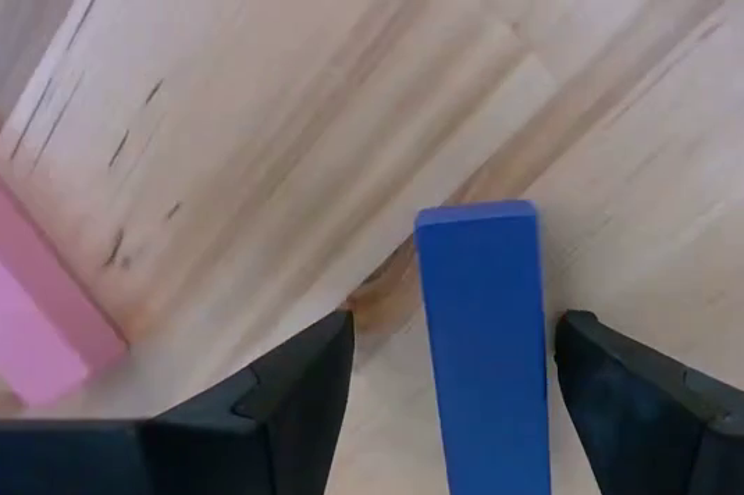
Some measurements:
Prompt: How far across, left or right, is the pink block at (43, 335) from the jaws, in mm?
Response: left by 98mm

